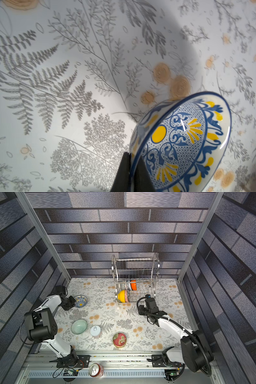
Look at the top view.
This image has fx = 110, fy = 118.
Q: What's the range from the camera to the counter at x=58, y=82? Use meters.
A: 0.127
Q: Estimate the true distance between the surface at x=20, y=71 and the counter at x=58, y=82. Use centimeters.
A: 3.6
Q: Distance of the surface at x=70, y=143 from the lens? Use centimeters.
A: 14.2
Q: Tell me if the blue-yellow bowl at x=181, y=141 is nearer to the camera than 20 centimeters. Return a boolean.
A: True
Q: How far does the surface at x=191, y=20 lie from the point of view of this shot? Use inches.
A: 6.1
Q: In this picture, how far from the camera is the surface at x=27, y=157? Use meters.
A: 0.133
